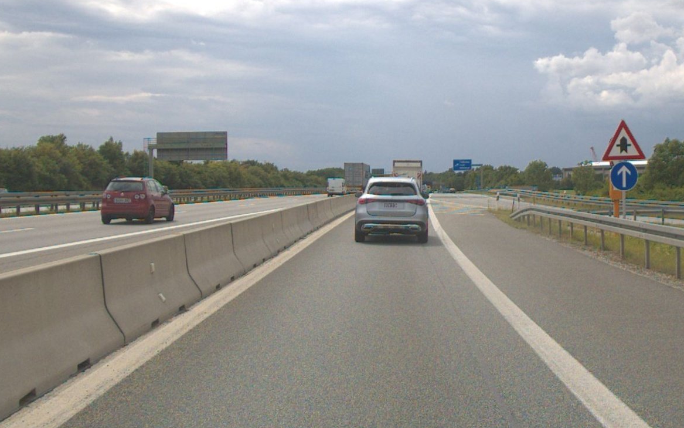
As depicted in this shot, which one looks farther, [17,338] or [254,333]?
[254,333]

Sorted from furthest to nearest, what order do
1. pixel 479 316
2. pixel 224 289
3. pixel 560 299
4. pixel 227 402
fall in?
pixel 224 289 > pixel 560 299 > pixel 479 316 > pixel 227 402

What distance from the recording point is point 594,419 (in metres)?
6.11

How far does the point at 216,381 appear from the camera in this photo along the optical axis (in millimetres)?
7257

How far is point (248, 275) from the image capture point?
15480 mm

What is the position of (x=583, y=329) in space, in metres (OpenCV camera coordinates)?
(2.53, 1.15, 9.82)

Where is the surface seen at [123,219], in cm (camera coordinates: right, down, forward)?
(-726, 16, 3221)

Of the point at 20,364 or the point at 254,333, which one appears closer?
the point at 20,364

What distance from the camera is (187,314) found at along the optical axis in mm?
11001

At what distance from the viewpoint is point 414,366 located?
792 centimetres

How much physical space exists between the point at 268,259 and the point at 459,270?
3968 mm

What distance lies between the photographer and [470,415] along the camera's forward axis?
6.32 meters

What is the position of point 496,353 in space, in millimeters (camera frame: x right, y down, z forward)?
(1384, 1193, 8459)

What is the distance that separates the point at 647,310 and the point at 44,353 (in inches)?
281

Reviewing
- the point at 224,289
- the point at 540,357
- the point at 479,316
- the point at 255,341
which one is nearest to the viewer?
the point at 540,357

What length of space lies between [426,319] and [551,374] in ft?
10.2

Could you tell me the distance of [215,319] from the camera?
10.5 m

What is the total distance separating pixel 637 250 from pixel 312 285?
9.75m

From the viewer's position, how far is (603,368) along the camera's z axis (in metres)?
7.66

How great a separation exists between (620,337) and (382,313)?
2.87 m

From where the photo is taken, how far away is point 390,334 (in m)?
9.49

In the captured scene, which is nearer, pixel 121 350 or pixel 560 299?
pixel 121 350

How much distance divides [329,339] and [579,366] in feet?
8.32
